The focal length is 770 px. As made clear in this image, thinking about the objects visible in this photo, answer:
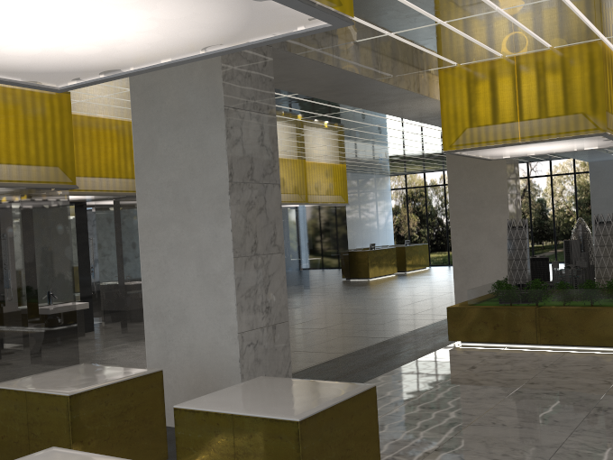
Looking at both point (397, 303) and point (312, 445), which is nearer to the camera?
point (312, 445)

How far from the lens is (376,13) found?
12.1m

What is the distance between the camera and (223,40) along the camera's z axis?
5.88 metres

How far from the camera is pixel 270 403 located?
6810 millimetres

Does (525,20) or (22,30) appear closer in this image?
(22,30)

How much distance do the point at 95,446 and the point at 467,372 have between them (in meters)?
8.20

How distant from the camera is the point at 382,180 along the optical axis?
49942mm

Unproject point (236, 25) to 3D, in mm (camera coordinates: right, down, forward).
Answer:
(-501, -1459, 5515)

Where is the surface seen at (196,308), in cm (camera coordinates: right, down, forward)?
(-152, 107, 1044)

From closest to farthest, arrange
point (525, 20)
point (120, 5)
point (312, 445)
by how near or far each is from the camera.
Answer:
point (120, 5), point (312, 445), point (525, 20)

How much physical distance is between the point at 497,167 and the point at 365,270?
60.1ft

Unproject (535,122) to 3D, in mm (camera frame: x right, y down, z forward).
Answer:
(4416, -2108, 16117)

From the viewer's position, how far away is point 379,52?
14845 mm

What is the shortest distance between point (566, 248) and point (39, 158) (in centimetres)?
1259

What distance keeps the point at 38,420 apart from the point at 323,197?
99.2ft

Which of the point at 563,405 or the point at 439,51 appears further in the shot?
the point at 439,51

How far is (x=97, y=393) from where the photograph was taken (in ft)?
25.6

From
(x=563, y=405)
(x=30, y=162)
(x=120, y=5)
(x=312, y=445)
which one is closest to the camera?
(x=120, y=5)

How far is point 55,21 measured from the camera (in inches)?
195

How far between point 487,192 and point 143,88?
45.5 ft

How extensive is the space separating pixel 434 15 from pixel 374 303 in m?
16.1

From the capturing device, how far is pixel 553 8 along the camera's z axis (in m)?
12.9

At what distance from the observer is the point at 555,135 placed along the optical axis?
15963mm
